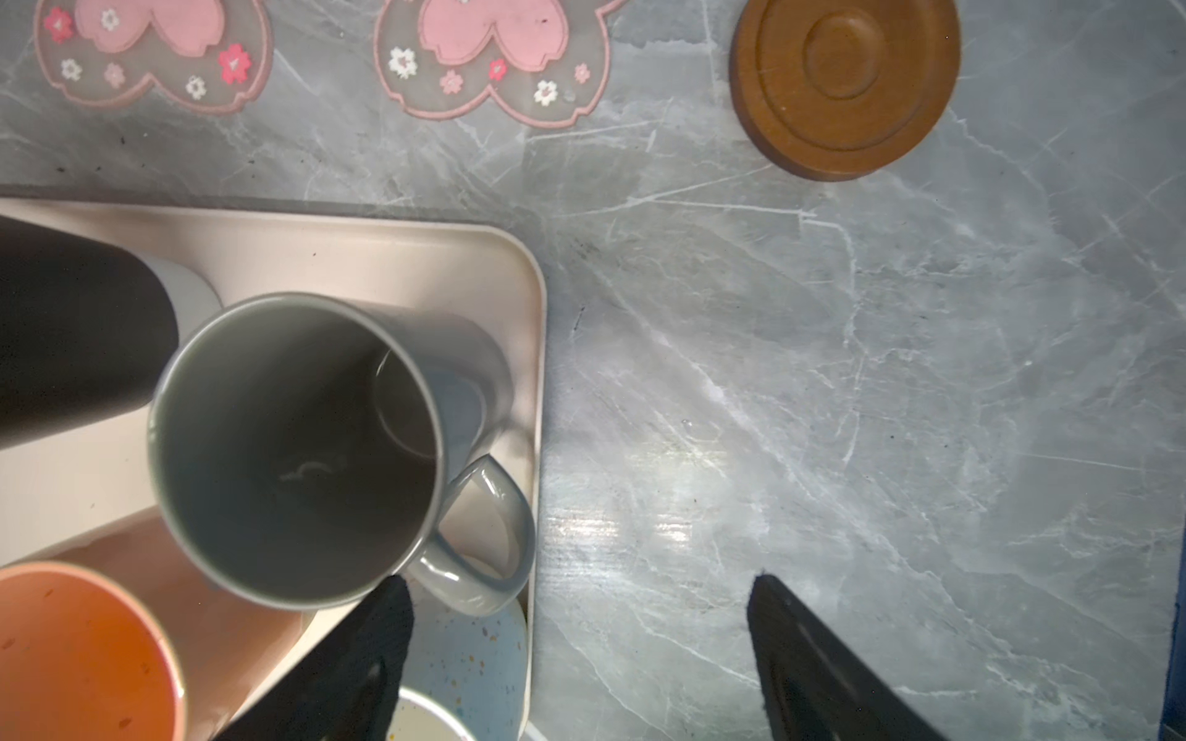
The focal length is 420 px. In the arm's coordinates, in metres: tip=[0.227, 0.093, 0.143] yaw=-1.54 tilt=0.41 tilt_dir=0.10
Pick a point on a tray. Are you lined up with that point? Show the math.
Tray: pixel (385, 257)
Where the gripper would land: (581, 442)
Error right in the picture ≈ -0.103 m
Error up in the picture ≈ 0.093 m
Picture right, in the arm's axes = (cos(yaw), sin(yaw)) = (cos(-1.54), sin(-1.54)) = (0.031, -1.000)
Picture up, in the arm's axes = (-sin(yaw), cos(yaw)) = (1.000, 0.031)
Move = error right · picture right + error up · picture up = -0.103 · (0.031, -1.000) + 0.093 · (1.000, 0.031) = (0.090, 0.106) m
Target = tip + move = (0.227, 0.093) + (0.090, 0.106) = (0.317, 0.199) m
Distance to move = √(0.090² + 0.106²) = 0.139 m
Lined up (within 0.02 m)? 0.139 ≥ 0.02, so no
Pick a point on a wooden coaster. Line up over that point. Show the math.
Wooden coaster: pixel (845, 84)
Where the gripper would land: (581, 442)
Error right in the picture ≈ 0.132 m
Error up in the picture ≈ 0.172 m
Picture right, in the arm's axes = (cos(yaw), sin(yaw)) = (cos(-1.54), sin(-1.54)) = (0.031, -1.000)
Picture up, in the arm's axes = (-sin(yaw), cos(yaw)) = (1.000, 0.031)
Move = error right · picture right + error up · picture up = 0.132 · (0.031, -1.000) + 0.172 · (1.000, 0.031) = (0.176, -0.127) m
Target = tip + move = (0.227, 0.093) + (0.176, -0.127) = (0.403, -0.034) m
Distance to move = √(0.176² + (-0.127)²) = 0.217 m
Lined up before the move (within 0.02 m)? 0.217 ≥ 0.02, so no
